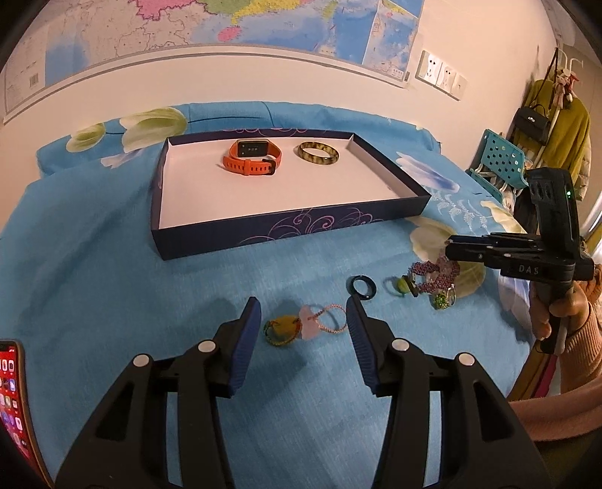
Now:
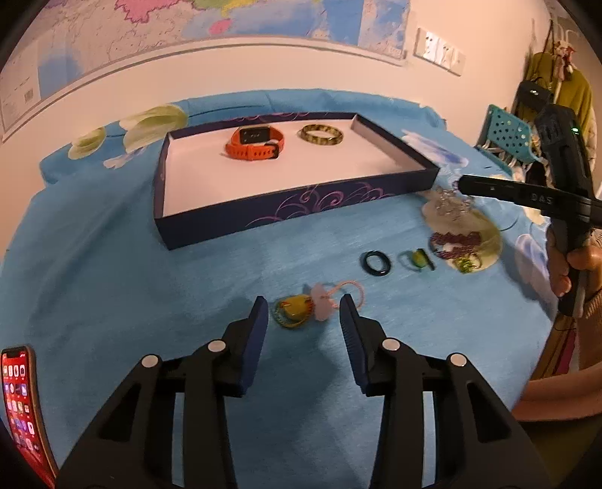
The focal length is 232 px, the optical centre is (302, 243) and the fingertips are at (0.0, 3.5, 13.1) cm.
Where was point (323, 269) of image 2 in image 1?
[311, 291]
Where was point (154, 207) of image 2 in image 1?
[151, 217]
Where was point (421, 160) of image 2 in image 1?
[414, 187]
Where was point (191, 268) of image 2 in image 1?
[185, 280]
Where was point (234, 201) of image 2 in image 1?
[230, 219]
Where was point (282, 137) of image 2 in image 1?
[280, 153]
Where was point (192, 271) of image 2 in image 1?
[186, 283]
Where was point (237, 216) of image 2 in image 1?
[232, 233]
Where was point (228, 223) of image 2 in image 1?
[223, 239]
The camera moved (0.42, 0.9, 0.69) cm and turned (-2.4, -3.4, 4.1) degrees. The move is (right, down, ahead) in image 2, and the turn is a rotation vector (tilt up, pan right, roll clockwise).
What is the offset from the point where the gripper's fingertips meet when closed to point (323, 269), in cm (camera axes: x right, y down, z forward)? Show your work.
Same point in image 1: (311, 291)
Lens distortion: small
Without the rotation = (311, 291) rotated by (2.4, 3.4, -4.1) degrees = (328, 280)
Parallax in y = 280 - 269 = 11 px
Pixels from centre = 280 - 243 = 37 px
Depth = (focal length · move down - pixels from centre · move ahead) / parallax = (232 · 0.9 - 37 · 0.69) / 11 = (208.8 - 25.53) / 11 = 183.27 / 11 = 16.7 cm
Right of the camera = (x - centre x) · depth / focal length = (323 - 302) · 16.7 / 232 = 1.5 cm
Down from the camera = (y - centre y) · depth / focal length = (269 - 243) · 16.7 / 232 = 1.9 cm
Offset = (right, down, depth) - fingertips = (1.5, 1.9, 16.7) - (0.0, 3.5, 13.1) = (1.5, -1.6, 3.6) cm
Is that point where the fingertips would close? no
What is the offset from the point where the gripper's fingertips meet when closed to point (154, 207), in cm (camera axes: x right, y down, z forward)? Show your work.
Same point in image 1: (151, 217)
Lens distortion: too large to triangulate
Depth ≈ 14.1 cm
Right of the camera ≈ -10.6 cm
Down from the camera ≈ -2.5 cm
Offset = (right, down, depth) - fingertips = (-10.6, -2.5, 14.1) - (0.0, 3.5, 13.1) = (-10.6, -6.0, 1.0) cm
Is that point where the fingertips would close? no
